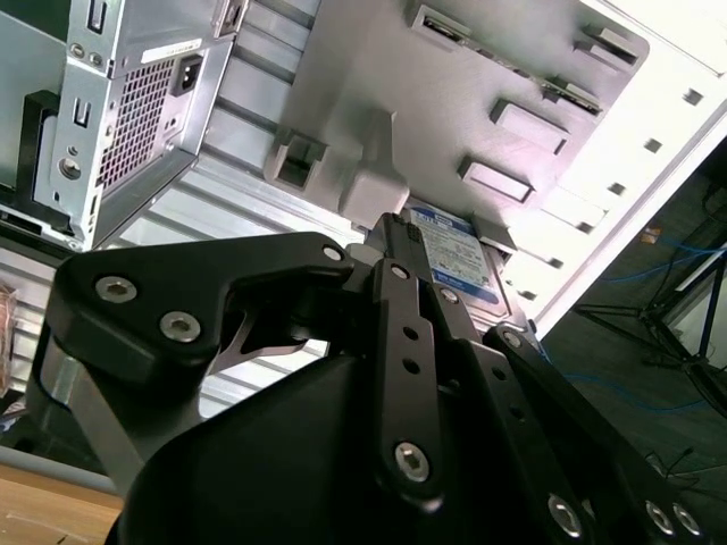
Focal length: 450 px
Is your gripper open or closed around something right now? It looks mostly closed.
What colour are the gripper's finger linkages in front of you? Black
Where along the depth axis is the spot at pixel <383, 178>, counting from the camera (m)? 0.216 metres
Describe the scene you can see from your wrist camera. My gripper reaches across the middle of the view, with its tip near a hard drive that has a blue and white label. Behind it are metal panels with slots and ridges, and a metal box with a mesh vent and a power socket sits at the upper left. A wooden surface shows at the lower left, and a dark floor with blue cables is visible on the right.
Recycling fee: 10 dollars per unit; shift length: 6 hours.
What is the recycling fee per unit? 10 dollars
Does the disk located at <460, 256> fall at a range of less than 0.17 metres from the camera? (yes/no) No
